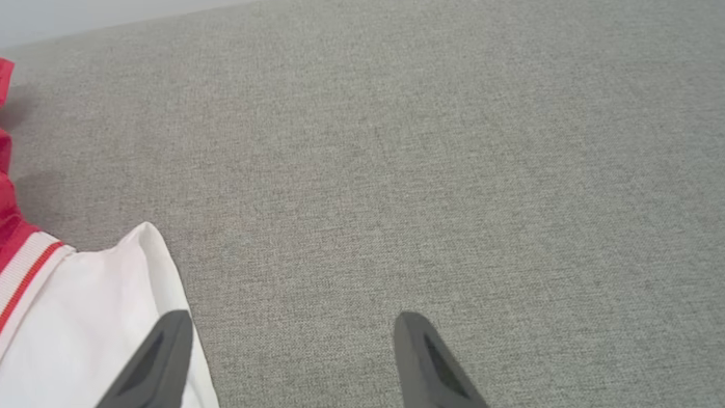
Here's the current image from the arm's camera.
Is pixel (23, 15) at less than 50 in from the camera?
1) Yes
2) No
1)
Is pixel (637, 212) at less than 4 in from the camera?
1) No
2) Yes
1)
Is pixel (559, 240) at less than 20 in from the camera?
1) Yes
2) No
1)
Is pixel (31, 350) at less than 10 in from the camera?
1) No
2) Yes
2)
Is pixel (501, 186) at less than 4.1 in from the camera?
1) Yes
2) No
2)
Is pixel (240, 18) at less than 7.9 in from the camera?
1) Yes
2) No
2)
